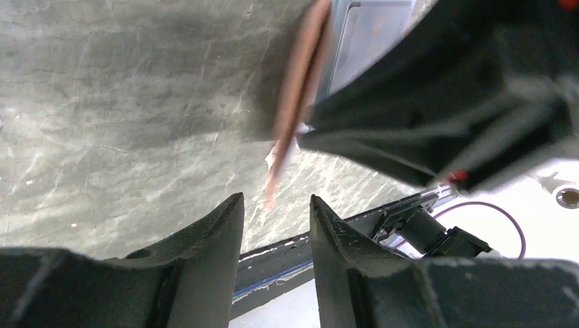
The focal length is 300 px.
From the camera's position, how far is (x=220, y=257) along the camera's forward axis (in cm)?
9.5

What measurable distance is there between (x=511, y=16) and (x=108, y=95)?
0.160 m

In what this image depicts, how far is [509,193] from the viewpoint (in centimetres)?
66.1

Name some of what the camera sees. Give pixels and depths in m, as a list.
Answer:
- grey card (371,31): 0.195 m
- raised cover (298,95): 0.184 m

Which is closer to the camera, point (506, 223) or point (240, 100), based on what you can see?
point (240, 100)

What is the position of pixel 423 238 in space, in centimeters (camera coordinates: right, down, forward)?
(22.8, 12.3, 49.5)

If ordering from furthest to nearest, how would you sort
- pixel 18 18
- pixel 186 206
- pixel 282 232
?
pixel 282 232, pixel 186 206, pixel 18 18

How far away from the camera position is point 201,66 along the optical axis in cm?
14.6

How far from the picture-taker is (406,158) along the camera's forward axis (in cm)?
15.0

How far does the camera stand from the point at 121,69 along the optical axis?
0.413 ft

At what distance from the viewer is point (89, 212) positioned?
15.8cm

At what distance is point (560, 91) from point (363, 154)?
95 millimetres

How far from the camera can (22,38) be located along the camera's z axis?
102 millimetres

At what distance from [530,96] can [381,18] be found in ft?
0.449

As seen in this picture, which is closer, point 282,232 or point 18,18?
point 18,18

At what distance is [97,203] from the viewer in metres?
0.158

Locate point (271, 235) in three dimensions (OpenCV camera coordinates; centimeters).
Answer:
(-1.7, 6.9, 29.4)

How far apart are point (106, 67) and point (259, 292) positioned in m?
0.302
